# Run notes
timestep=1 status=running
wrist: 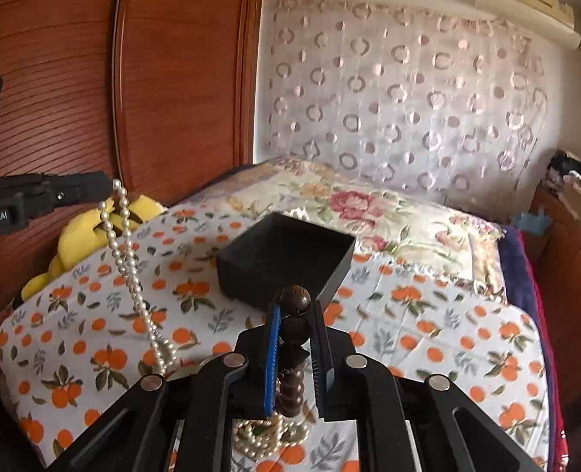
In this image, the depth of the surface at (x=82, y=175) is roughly 0.13 m.
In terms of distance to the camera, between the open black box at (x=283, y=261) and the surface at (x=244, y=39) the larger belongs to the surface at (x=244, y=39).
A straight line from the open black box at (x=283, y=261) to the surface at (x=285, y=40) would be 2.23 m long.
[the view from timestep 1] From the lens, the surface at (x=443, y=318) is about 0.29 m away.
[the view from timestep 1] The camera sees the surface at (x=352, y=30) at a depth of 1.57 m.
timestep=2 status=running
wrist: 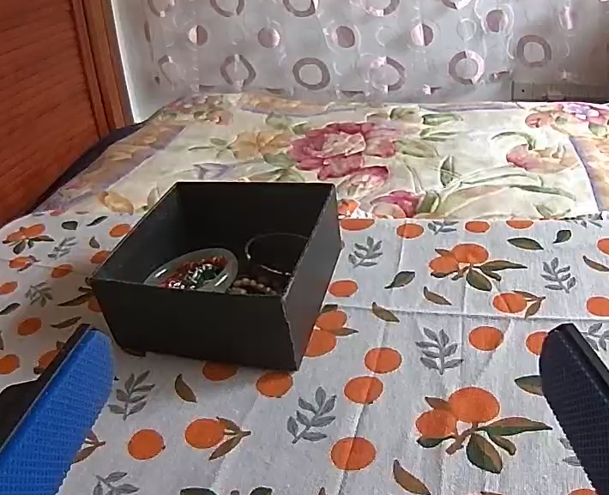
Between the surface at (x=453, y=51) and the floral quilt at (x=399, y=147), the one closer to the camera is the floral quilt at (x=399, y=147).
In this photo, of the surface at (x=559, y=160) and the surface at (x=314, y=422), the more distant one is the surface at (x=559, y=160).
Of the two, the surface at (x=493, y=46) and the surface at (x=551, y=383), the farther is the surface at (x=493, y=46).
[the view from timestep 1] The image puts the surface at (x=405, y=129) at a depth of 1.78 m.
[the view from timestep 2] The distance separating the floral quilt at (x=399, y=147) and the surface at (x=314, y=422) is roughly 1.00 m.
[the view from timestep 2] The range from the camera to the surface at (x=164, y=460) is 0.25 m.
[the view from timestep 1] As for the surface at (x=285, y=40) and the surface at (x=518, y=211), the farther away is the surface at (x=285, y=40).
